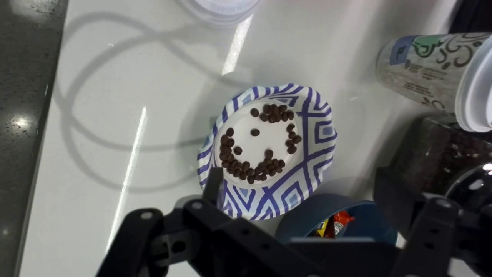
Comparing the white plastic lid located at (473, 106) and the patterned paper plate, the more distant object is the patterned paper plate.
